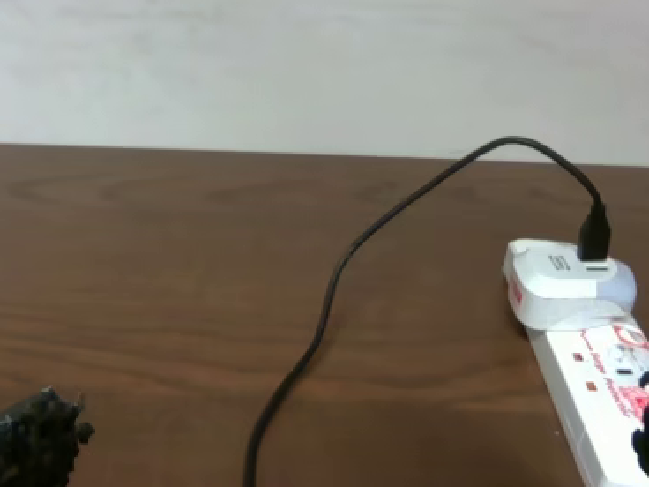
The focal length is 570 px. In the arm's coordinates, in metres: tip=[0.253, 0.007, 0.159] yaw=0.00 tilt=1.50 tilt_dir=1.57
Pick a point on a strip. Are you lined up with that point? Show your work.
Strip: pixel (596, 396)
Where the gripper would land if it went straight down: below the image
Offset right in the image ≈ 0.130 m
Offset up in the image ≈ 0.152 m
Image right, in the arm's axes = (cos(yaw), sin(yaw)) = (cos(0.00), sin(0.00)) = (1.000, 0.000)
Image up, in the arm's axes = (-sin(yaw), cos(yaw)) = (0.000, 1.000)
Move = offset right × image right + offset up × image up = 0.130 × (1.000, 0.000) + 0.152 × (0.000, 1.000) = (0.130, 0.152) m
Goal = tip + move = (0.253, 0.007) + (0.130, 0.152) = (0.383, 0.159) m
Distance to move = √(0.130² + 0.152²) = 0.200 m
Lined up (within 0.02 m)? 0.200 ≥ 0.02, so no
